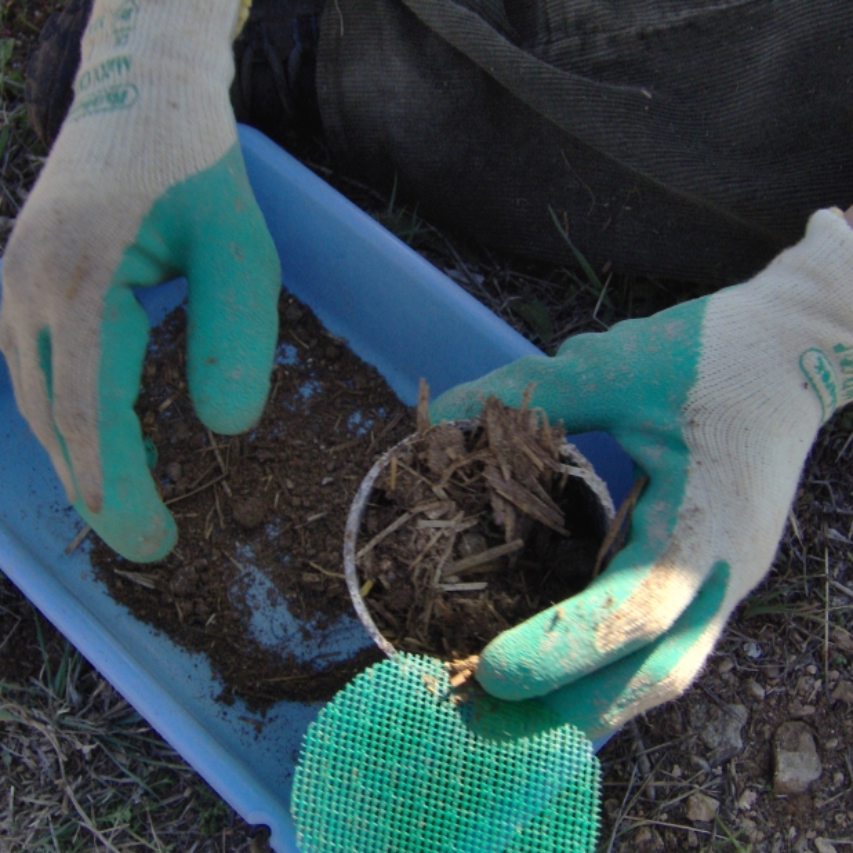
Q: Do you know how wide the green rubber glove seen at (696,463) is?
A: 10.1 centimetres.
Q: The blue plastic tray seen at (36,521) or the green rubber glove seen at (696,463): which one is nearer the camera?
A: The green rubber glove.
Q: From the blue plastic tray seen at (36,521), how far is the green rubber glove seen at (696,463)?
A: 26.6 centimetres.
